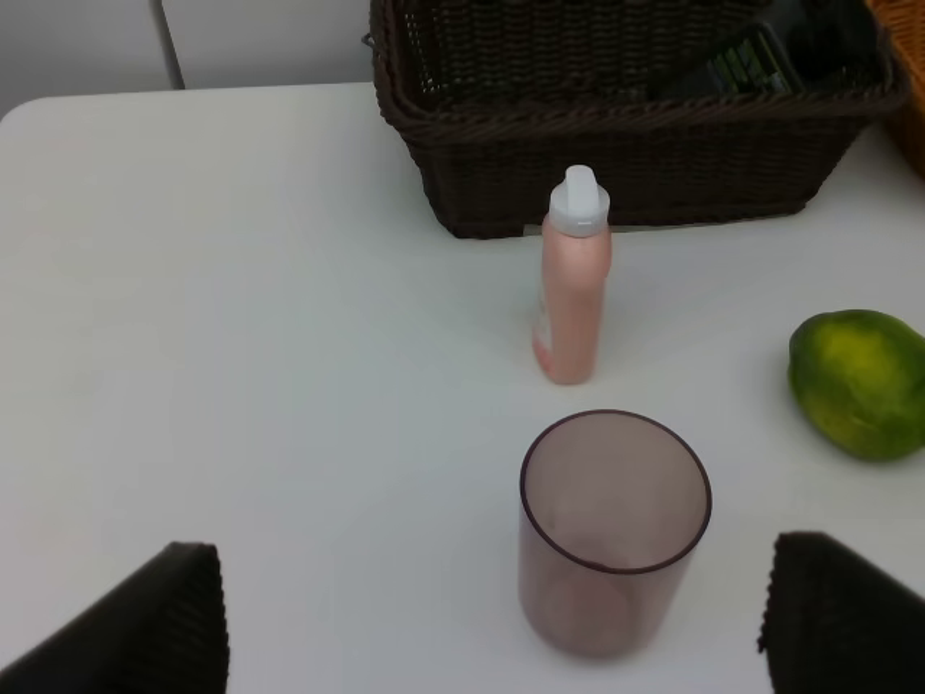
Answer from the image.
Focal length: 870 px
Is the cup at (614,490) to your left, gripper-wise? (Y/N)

N.

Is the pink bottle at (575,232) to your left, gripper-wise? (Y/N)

N.

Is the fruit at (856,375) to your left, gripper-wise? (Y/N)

N.

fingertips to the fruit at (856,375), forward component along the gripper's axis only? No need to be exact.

27 cm in the pointing direction.

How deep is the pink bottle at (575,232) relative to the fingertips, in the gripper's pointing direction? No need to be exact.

29 cm in the pointing direction.

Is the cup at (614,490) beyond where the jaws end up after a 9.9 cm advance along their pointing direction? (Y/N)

Y.

